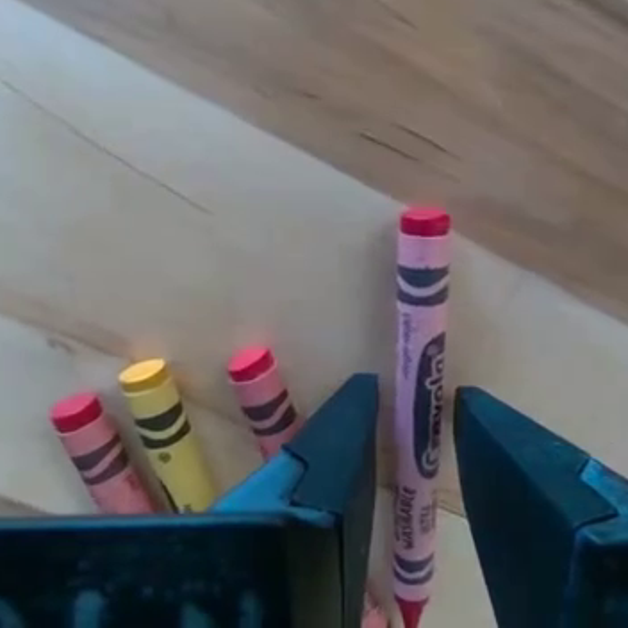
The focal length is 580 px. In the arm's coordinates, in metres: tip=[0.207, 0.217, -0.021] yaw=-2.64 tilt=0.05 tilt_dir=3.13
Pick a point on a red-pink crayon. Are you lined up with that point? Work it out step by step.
Red-pink crayon: pixel (418, 325)
Going straight down, the gripper lands at: (426, 406)
Gap right in the image ≈ -0.004 m
Gap up in the image ≈ 0.023 m
Image right, in the arm's axes = (cos(yaw), sin(yaw)) = (cos(-2.64), sin(-2.64)) = (-0.877, -0.481)
Image up, in the arm's axes = (-sin(yaw), cos(yaw)) = (0.481, -0.877)
Move = gap right * image right + gap up * image up = -0.004 * (-0.877, -0.481) + 0.023 * (0.481, -0.877) = (0.015, -0.018) m
Goal = tip + move = (0.207, 0.217) + (0.015, -0.018) = (0.222, 0.199) m
Length of the move = sqrt(0.015^2 + (-0.018)^2) = 0.023 m
Lined up (within 0.02 m)? 0.023 >= 0.02, so no
